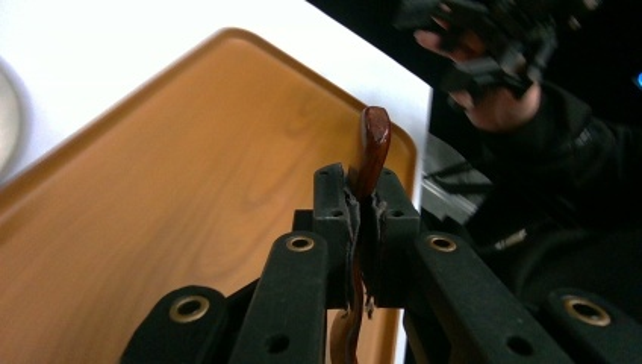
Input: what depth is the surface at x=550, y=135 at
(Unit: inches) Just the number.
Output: 15.0
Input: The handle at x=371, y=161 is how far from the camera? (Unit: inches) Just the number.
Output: 3.4
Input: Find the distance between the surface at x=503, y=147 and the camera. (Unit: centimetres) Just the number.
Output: 40.1
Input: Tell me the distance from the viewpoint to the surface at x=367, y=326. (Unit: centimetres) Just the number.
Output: 24.7
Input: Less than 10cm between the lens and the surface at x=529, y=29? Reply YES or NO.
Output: NO
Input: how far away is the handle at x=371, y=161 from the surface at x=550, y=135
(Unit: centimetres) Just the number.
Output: 39.3
